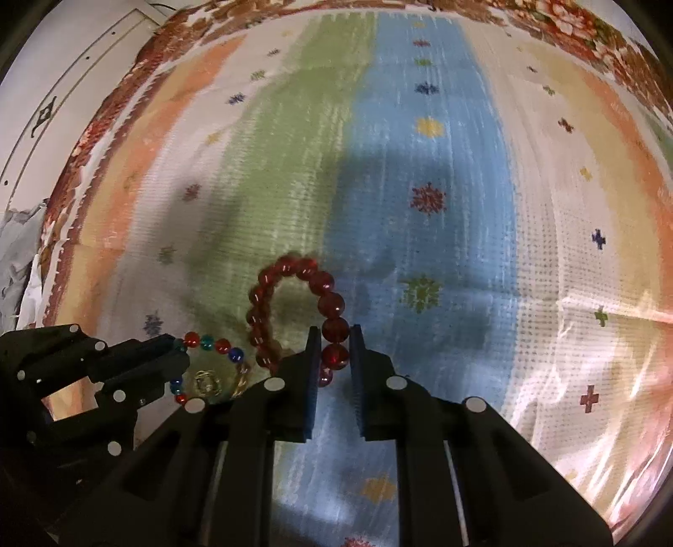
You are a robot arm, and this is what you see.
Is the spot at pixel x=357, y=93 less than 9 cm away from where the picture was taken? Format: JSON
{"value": false}
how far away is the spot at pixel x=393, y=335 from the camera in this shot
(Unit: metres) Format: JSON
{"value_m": 0.134}
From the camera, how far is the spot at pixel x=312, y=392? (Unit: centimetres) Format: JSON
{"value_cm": 7.8}
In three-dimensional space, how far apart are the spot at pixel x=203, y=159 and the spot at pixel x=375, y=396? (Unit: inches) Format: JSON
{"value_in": 9.2}
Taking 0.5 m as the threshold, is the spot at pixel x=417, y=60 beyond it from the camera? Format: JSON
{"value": false}
